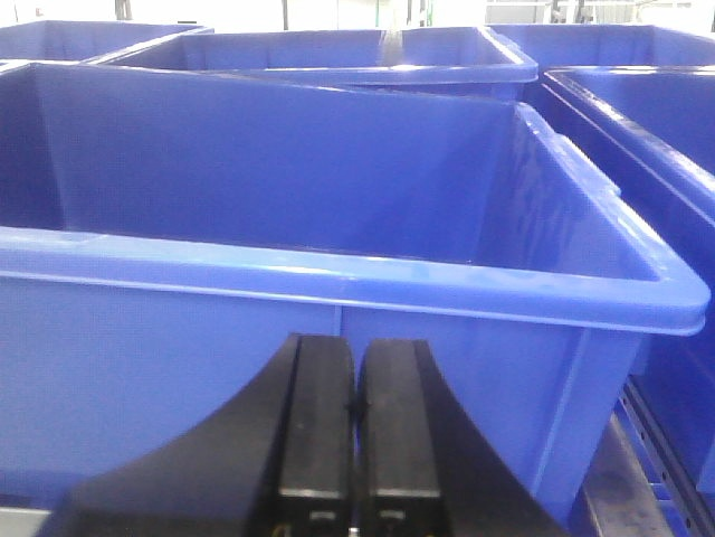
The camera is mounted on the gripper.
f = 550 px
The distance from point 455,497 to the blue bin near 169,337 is 19 centimeters.
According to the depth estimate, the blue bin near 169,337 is 24 centimeters from the camera.
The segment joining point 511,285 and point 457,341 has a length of 4 centimeters.
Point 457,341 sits 23 centimeters from the camera.
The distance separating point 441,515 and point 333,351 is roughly 5 centimeters.
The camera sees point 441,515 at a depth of 7 centimeters.
